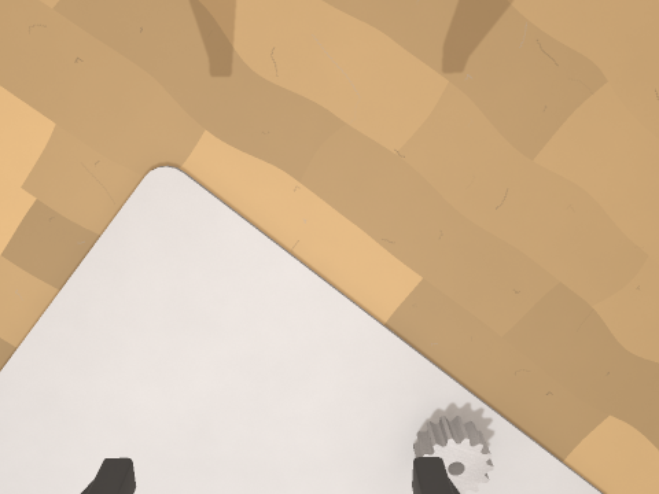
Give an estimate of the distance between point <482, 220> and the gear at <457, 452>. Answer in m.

0.101

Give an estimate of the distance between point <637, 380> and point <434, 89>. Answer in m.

0.160

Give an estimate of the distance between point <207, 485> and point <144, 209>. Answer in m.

0.138

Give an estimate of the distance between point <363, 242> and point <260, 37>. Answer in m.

0.088

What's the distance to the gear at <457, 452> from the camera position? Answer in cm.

25.3

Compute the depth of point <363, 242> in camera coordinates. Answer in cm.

23.9

